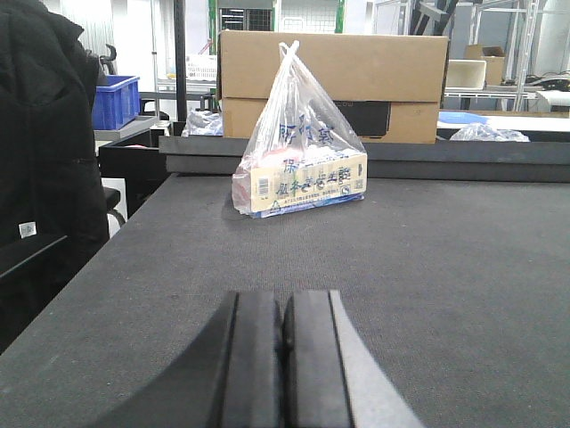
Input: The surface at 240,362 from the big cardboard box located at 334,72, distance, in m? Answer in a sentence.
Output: The distance separating the surface at 240,362 and the big cardboard box located at 334,72 is roughly 0.831m.
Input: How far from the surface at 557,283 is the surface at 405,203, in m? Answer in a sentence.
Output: The surface at 405,203 and the surface at 557,283 sit about 0.290m from each other.
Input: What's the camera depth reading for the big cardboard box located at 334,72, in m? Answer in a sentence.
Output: The depth of the big cardboard box located at 334,72 is 0.857m.
